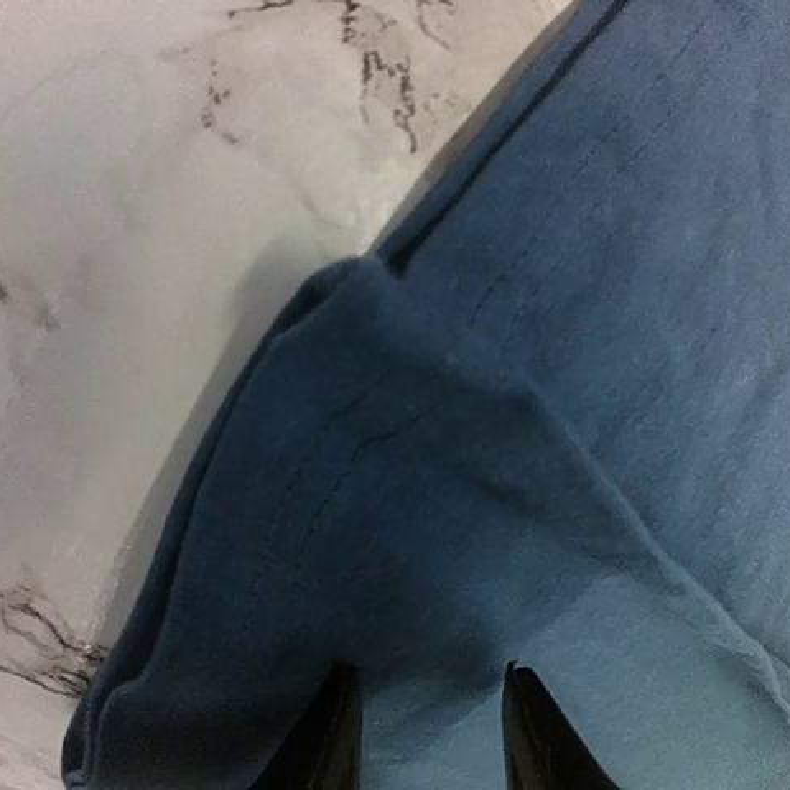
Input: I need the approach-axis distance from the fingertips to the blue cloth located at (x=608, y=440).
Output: The gripper's remaining advance to be level with the blue cloth located at (x=608, y=440) is 2.1 centimeters.
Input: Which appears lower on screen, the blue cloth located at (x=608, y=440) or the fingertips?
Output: The fingertips are lower in the picture.
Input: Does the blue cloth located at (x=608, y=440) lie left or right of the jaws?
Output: Measured against the claw, the blue cloth located at (x=608, y=440) lies right.
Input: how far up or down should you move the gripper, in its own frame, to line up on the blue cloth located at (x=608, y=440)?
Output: In the gripper frame, the vertical correction needed to align with the blue cloth located at (x=608, y=440) is 4.2 centimeters up.
